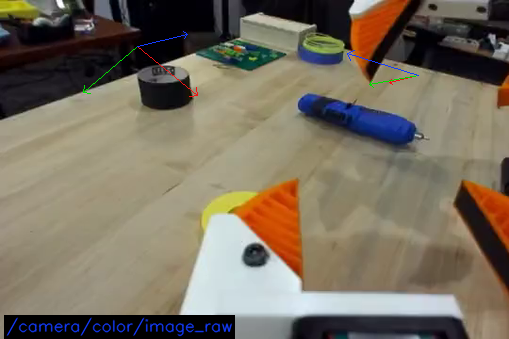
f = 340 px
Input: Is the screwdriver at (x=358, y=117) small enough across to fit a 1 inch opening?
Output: no
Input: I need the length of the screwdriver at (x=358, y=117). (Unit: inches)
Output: about 8.7 inches
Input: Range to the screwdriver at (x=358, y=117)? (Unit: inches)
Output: about 22.0 inches
